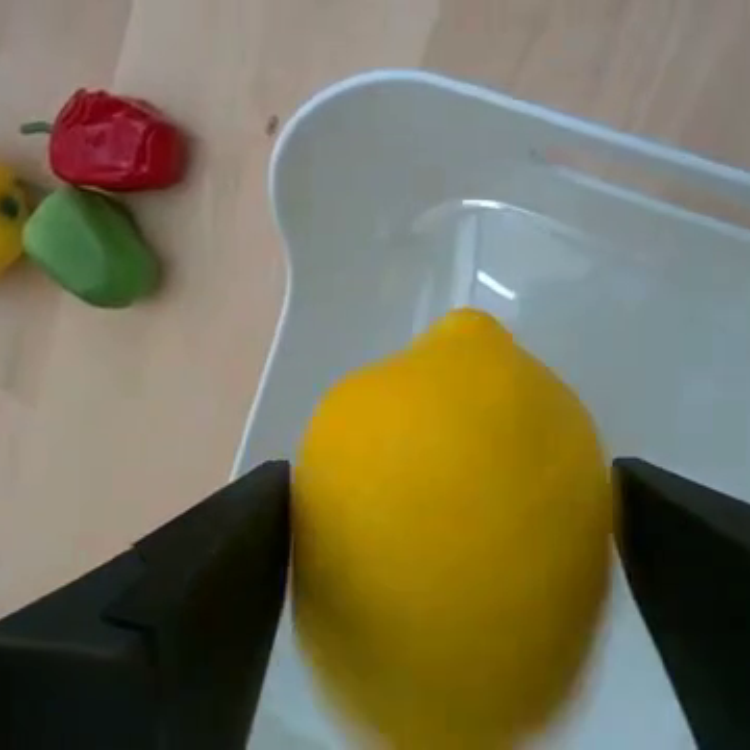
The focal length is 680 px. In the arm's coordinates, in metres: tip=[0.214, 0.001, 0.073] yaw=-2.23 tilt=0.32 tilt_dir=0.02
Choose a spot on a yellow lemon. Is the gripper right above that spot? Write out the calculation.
Yellow lemon: pixel (455, 519)
Where the gripper would land: (447, 499)
Error right in the picture ~ 0.004 m
Error up in the picture ~ 0.004 m
Picture right, in the arm's axes = (cos(yaw), sin(yaw)) = (cos(-2.23), sin(-2.23)) = (-0.612, -0.790)
Picture up, in the arm's axes = (-sin(yaw), cos(yaw)) = (0.790, -0.612)
Move = error right * picture right + error up * picture up = 0.004 * (-0.612, -0.790) + 0.004 * (0.790, -0.612) = (0.001, -0.006) m
Target = tip + move = (0.214, 0.001) + (0.001, -0.006) = (0.215, -0.005) m
Distance to move = sqrt(0.001**2 + (-0.006)**2) = 0.006 m
Lined up (within 0.02 m)? 0.006 < 0.02, so yes
